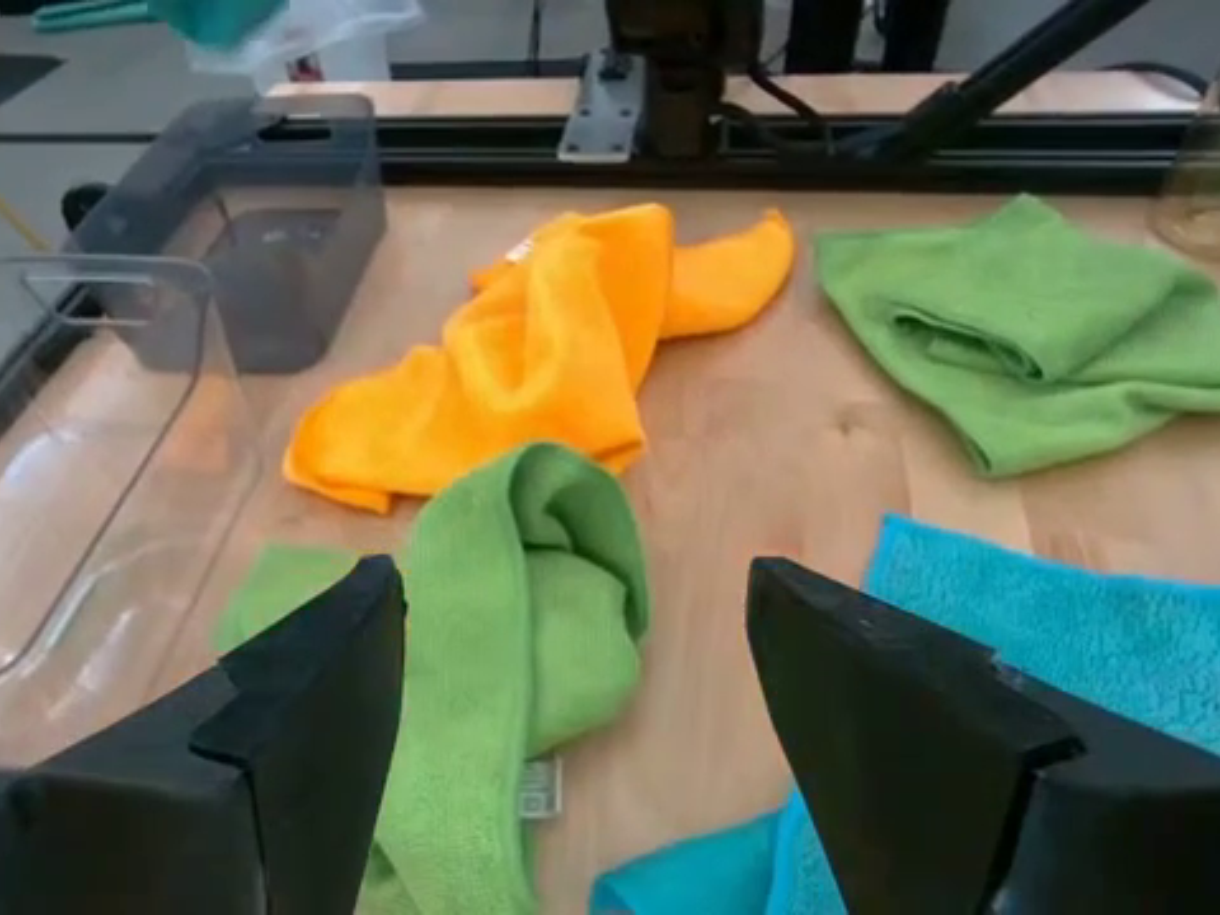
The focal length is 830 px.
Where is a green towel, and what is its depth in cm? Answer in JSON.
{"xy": [1056, 331], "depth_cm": 39.3}
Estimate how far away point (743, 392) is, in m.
0.43
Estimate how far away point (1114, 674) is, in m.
0.30
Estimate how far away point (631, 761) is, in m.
0.31
